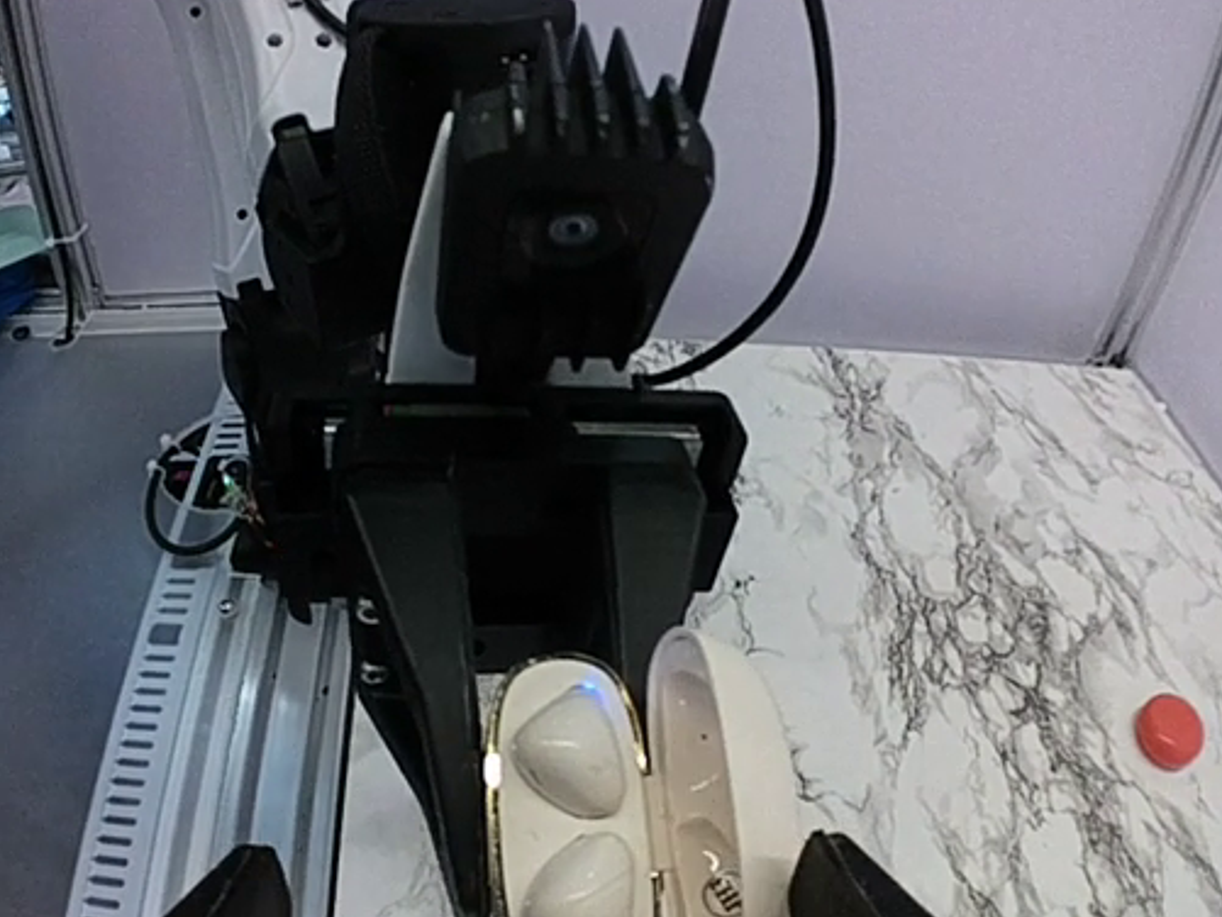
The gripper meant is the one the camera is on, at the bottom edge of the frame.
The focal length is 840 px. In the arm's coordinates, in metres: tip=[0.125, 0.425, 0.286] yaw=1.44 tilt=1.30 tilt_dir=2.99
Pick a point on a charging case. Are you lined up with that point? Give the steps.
Charging case: pixel (684, 837)
Going straight down, the gripper lands at: (540, 915)
Gap right in the picture: about 0.020 m
Gap up in the picture: about 0.011 m
Picture right, in the arm's axes = (cos(yaw), sin(yaw)) = (cos(1.44), sin(1.44)) = (0.130, 0.991)
Picture up, in the arm's axes = (-sin(yaw), cos(yaw)) = (-0.991, 0.130)
Move = gap right * picture right + gap up * picture up = 0.020 * (0.130, 0.991) + 0.011 * (-0.991, 0.130) = (-0.008, 0.021) m
Target = tip + move = (0.125, 0.425) + (-0.008, 0.021) = (0.117, 0.446) m
Length of the move = sqrt((-0.008)^2 + 0.021^2) = 0.022 m
Lined up (within 0.02 m)? 0.022 >= 0.02, so no
